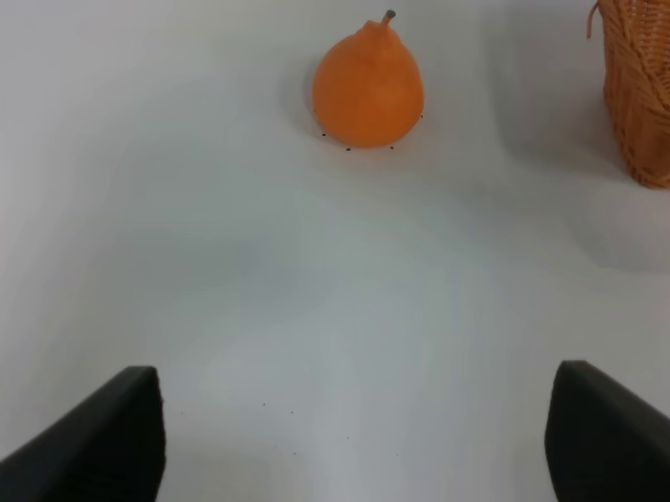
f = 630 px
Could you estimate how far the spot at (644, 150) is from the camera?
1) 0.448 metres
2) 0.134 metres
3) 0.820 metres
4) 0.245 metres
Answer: 1
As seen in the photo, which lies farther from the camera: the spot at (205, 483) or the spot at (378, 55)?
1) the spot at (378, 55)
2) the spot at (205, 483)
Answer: 1
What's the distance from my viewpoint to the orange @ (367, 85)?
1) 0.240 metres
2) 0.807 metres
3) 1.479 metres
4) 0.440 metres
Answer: 4
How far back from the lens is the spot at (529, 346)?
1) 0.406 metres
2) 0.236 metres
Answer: 1
